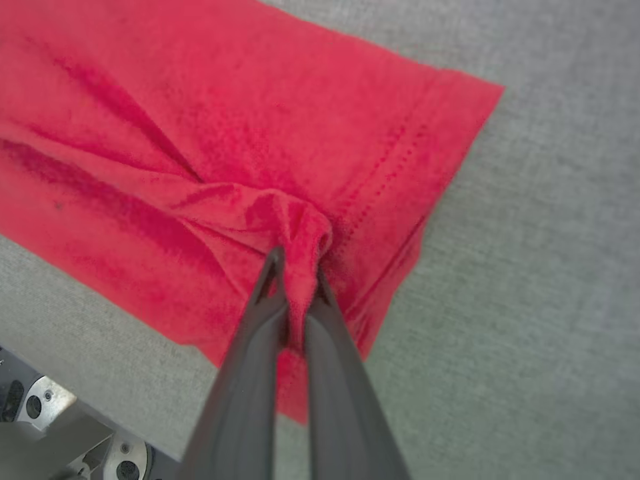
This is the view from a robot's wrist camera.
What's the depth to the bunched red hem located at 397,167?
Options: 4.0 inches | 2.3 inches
4.0 inches
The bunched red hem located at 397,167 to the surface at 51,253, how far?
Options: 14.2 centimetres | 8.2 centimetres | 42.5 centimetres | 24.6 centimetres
14.2 centimetres
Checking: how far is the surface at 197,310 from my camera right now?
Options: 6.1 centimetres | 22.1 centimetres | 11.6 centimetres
11.6 centimetres
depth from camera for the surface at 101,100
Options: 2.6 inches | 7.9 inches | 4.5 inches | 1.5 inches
4.5 inches
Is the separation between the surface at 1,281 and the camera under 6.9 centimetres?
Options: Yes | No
No
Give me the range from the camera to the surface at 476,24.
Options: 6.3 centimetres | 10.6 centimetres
10.6 centimetres
